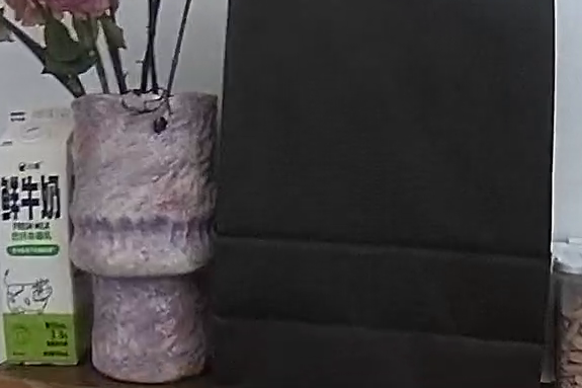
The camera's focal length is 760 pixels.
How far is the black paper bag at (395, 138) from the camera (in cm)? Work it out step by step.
True size ≈ 25.0 cm
Endpoints: (220, 128), (551, 147)
Size in the image = √((551 - 220)² + (147 - 128)²) = 332 px
Distance = focal length · true size / size in the image = 760 · 25.0 / 332 = 57.2 cm
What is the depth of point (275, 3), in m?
0.554
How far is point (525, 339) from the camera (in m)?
0.537
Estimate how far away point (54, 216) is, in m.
0.650
